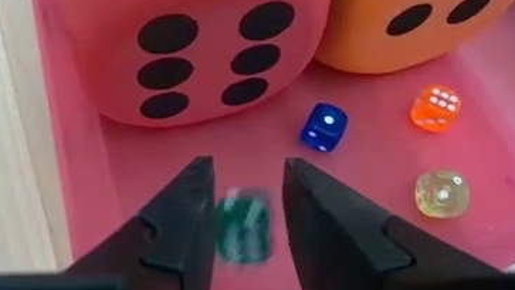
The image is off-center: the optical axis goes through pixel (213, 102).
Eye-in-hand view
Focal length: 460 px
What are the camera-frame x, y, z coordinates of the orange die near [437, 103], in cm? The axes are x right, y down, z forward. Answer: (8.9, 0.1, 17.9)
